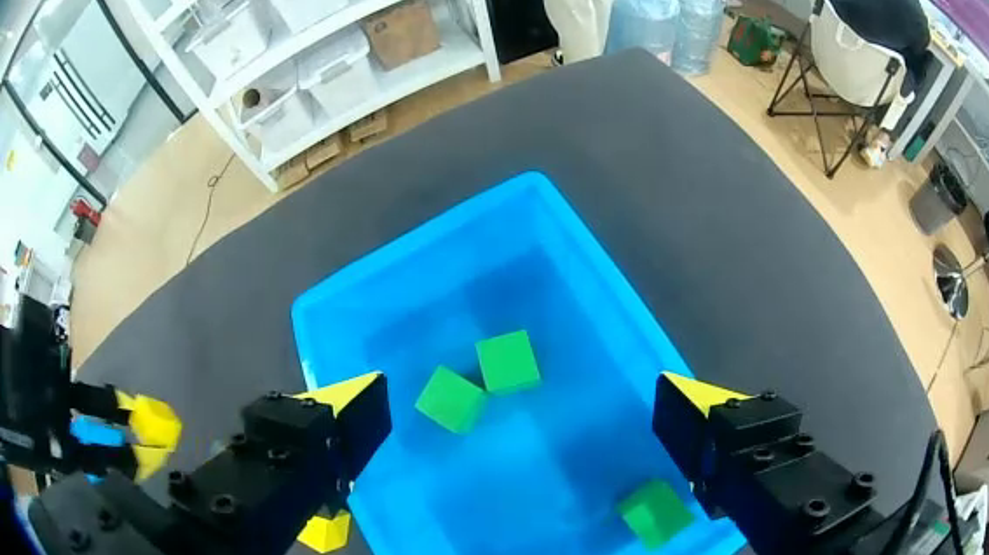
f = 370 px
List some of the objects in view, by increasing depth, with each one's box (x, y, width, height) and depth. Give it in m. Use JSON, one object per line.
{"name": "green cube", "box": [617, 480, 77, 70], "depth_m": 0.147}
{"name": "green cube", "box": [415, 367, 70, 68], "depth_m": 0.188}
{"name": "green cube", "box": [476, 330, 65, 64], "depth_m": 0.194}
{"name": "white storage bin", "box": [237, 65, 77, 87], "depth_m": 1.083}
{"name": "white storage bin", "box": [298, 28, 79, 89], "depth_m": 1.084}
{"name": "green bag", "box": [727, 16, 58, 50], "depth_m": 1.291}
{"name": "cardboard box", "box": [304, 133, 38, 38], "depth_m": 1.344}
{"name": "white metal shelf", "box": [260, 21, 225, 150], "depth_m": 1.387}

